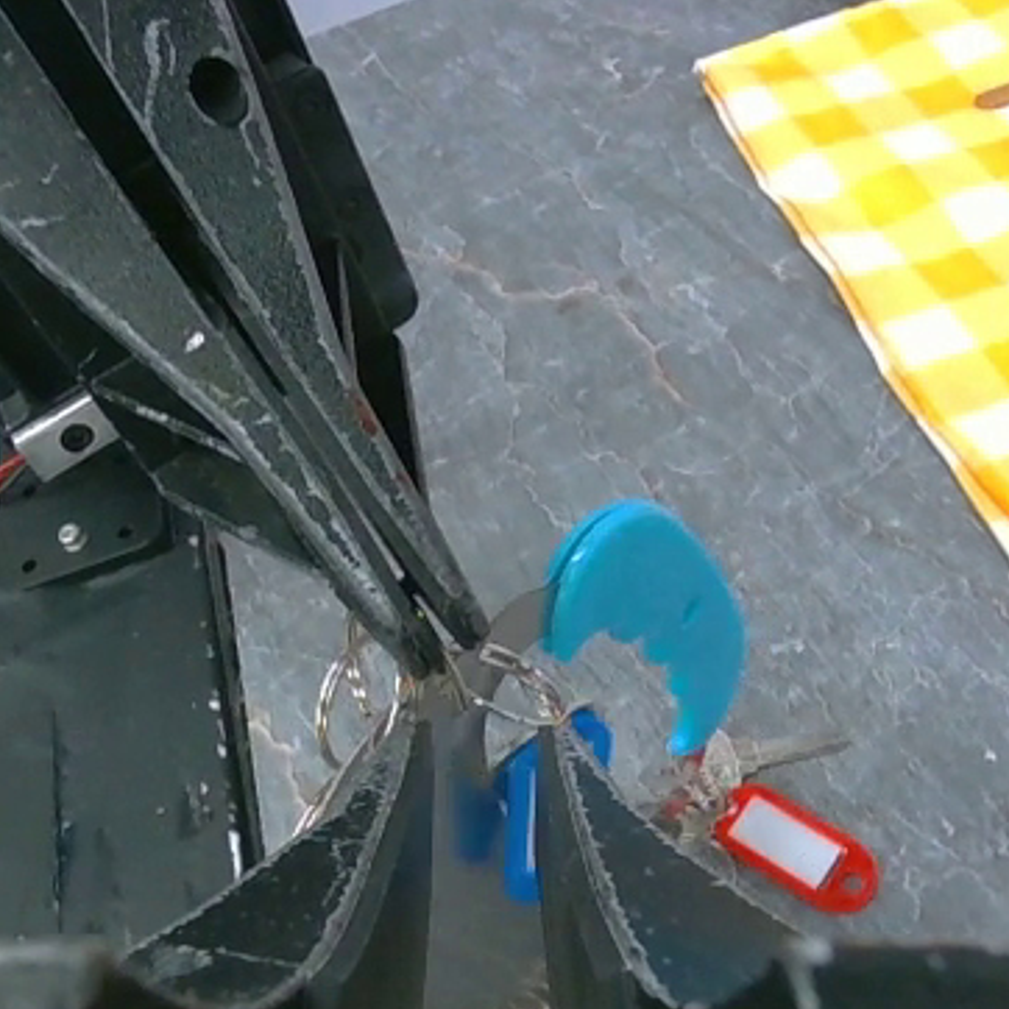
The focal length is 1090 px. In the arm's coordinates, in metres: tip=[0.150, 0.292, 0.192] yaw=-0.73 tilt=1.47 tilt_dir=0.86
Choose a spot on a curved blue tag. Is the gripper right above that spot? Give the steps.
Curved blue tag: pixel (631, 578)
Where the gripper would land: (511, 811)
Offset right in the image ≈ 0.021 m
Offset up in the image ≈ 0.041 m
Image right, in the arm's axes = (cos(yaw), sin(yaw)) = (cos(-0.73), sin(-0.73)) = (0.745, -0.667)
Image up, in the arm's axes = (-sin(yaw), cos(yaw)) = (0.667, 0.745)
Move = offset right × image right + offset up × image up = 0.021 × (0.745, -0.667) + 0.041 × (0.667, 0.745) = (0.043, 0.017) m
New position = tip + move = (0.150, 0.292) + (0.043, 0.017) = (0.193, 0.309) m
Length of the move = √(0.043² + 0.017²) = 0.046 m
Lined up (within 0.02 m)? 0.046 ≥ 0.02, so no
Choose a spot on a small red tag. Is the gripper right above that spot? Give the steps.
Small red tag: pixel (767, 829)
Where the gripper would land: (511, 811)
Offset right in the image ≈ 0.047 m
Offset up in the image ≈ 0.052 m
Image right, in the arm's axes = (cos(yaw), sin(yaw)) = (cos(-0.73), sin(-0.73)) = (0.745, -0.667)
Image up, in the arm's axes = (-sin(yaw), cos(yaw)) = (0.667, 0.745)
Move = offset right × image right + offset up × image up = 0.047 × (0.745, -0.667) + 0.052 × (0.667, 0.745) = (0.070, 0.007) m
New position = tip + move = (0.150, 0.292) + (0.070, 0.007) = (0.220, 0.299) m
Length of the move = √(0.070² + 0.007²) = 0.070 m
Lined up (within 0.02 m)? 0.070 ≥ 0.02, so no
